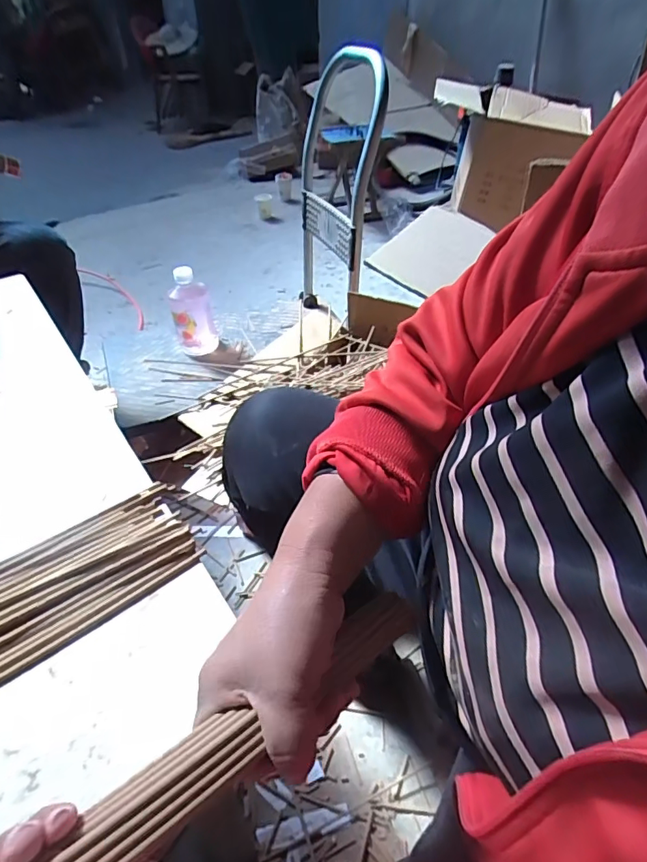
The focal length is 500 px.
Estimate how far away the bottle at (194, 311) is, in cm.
114.2
